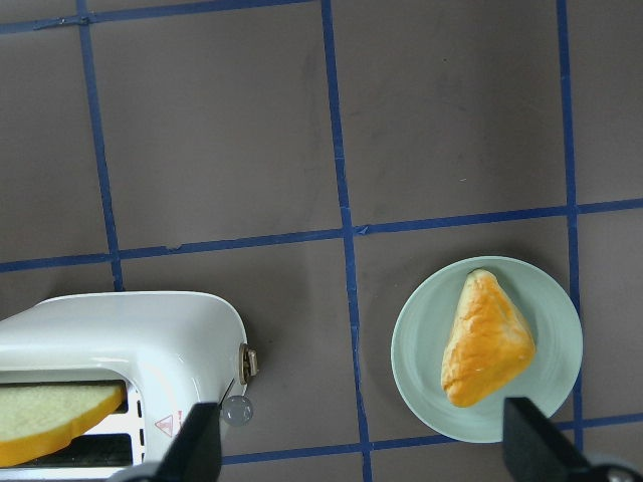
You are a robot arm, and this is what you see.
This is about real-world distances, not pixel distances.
- pixel (319, 57) / pixel (538, 452) distance: 425 millimetres
- pixel (389, 284) rearward offset from pixel (538, 452): 374 millimetres
- measured depth of pixel (625, 85): 477 millimetres
- pixel (355, 31) distance from lens: 466 millimetres
- pixel (319, 57) z distance from camera: 468 millimetres
